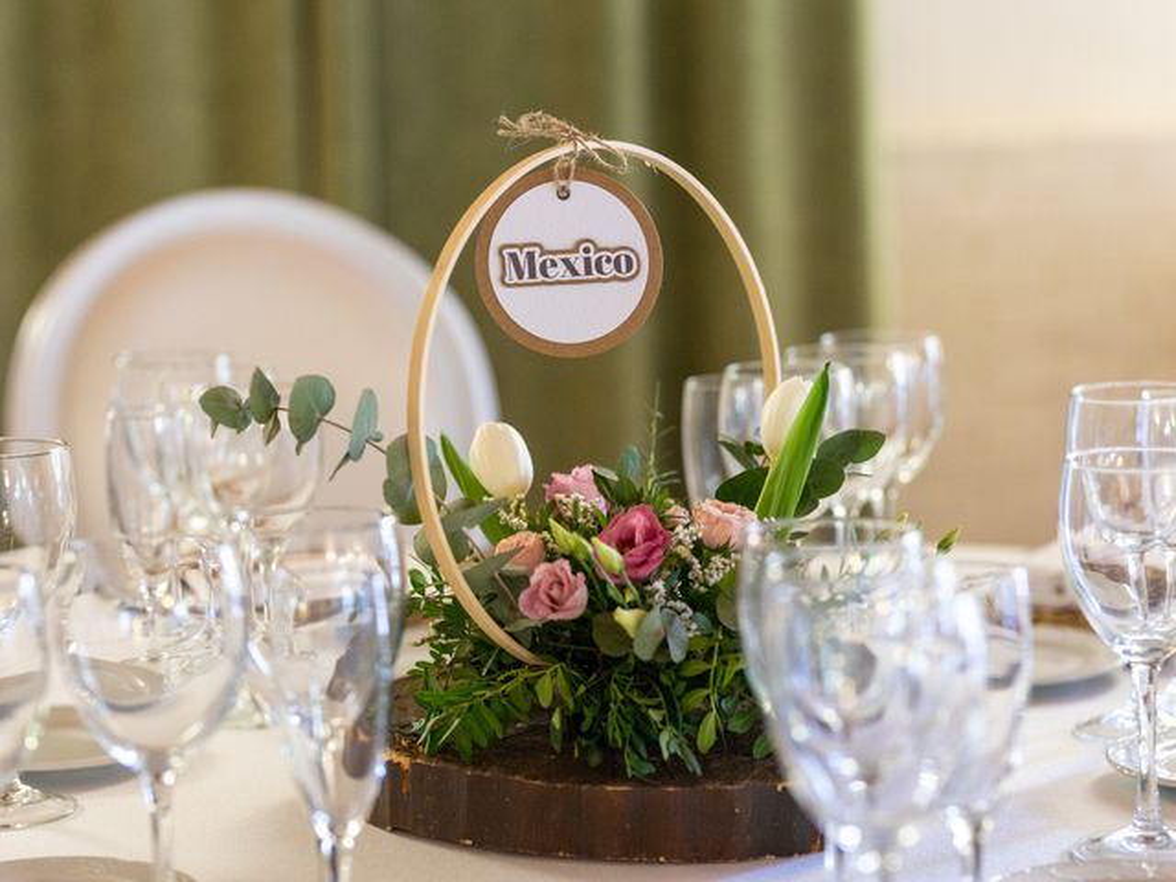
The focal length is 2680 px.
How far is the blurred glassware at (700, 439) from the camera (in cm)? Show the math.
Opposite edges: (699, 375), (704, 500)
True span ≈ 8.5 cm
Span in pixels = √((704 - 699)² + (500 - 375)²) = 125 px
Distance from the camera = focal length × true span / span in pixels = 2680 × 8.5 / 125 = 182.2 cm
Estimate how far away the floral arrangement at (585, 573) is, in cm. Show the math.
Opposite edges: (267, 440), (887, 436)
True span ≈ 32.3 cm
Span in pixels = √((887 - 267)² + (440 - 436)²) = 620 px
Distance from the camera = focal length × true span / span in pixels = 2680 × 32.3 / 620 = 139.6 cm
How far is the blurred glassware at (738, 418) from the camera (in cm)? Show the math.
Opposite edges: (745, 361), (733, 474)
True span ≈ 7.7 cm
Span in pixels = √((745 - 733)² + (474 - 361)²) = 114 px
Distance from the camera = focal length × true span / span in pixels = 2680 × 7.7 / 114 = 181.0 cm
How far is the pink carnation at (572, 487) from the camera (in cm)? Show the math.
Opposite edges: (544, 487), (607, 502)
True span ≈ 3.5 cm
Span in pixels = √((607 - 544)² + (502 - 487)²) = 65 px
Distance from the camera = focal length × true span / span in pixels = 2680 × 3.5 / 65 = 144.3 cm
